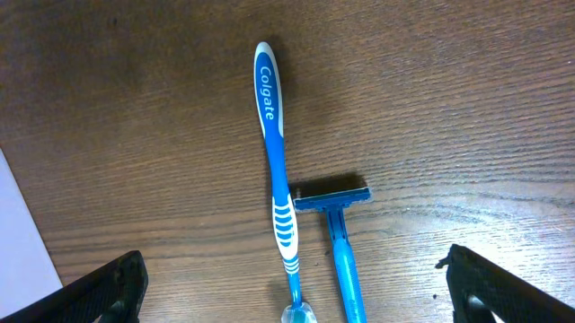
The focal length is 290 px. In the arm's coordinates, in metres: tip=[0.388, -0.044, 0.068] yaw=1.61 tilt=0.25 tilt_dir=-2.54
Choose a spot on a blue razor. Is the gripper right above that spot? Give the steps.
Blue razor: pixel (337, 225)
Going straight down, the gripper lands at: (301, 198)
Gap right in the image ≈ 0.020 m
Gap up in the image ≈ -0.012 m
Image right, in the arm's axes = (cos(yaw), sin(yaw)) = (cos(1.61), sin(1.61)) = (-0.039, 0.999)
Image up, in the arm's axes = (-sin(yaw), cos(yaw)) = (-0.999, -0.039)
Move = gap right × image right + gap up × image up = 0.020 × (-0.039, 0.999) + (-0.012) × (-0.999, -0.039) = (0.011, 0.020) m
Target = tip + move = (0.388, -0.044) + (0.011, 0.020) = (0.399, -0.024) m
Distance to move = √(0.011² + 0.020²) = 0.023 m
Lined up (within 0.02 m)? 0.023 ≥ 0.02, so no
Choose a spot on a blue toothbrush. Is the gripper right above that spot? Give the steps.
Blue toothbrush: pixel (279, 197)
Going straight down, the gripper lands at: (301, 198)
Gap right in the image ≈ -0.011 m
Gap up in the image ≈ 0.000 m
Image right, in the arm's axes = (cos(yaw), sin(yaw)) = (cos(1.61), sin(1.61)) = (-0.039, 0.999)
Image up, in the arm's axes = (-sin(yaw), cos(yaw)) = (-0.999, -0.039)
Move = gap right × image right + gap up × image up = -0.011 × (-0.039, 0.999) + 0.000 × (-0.999, -0.039) = (0.000, -0.011) m
Target = tip + move = (0.388, -0.044) + (0.000, -0.011) = (0.388, -0.055) m
Distance to move = √(0.000² + (-0.011)²) = 0.011 m
Lined up (within 0.02 m)? 0.011 < 0.02, so yes
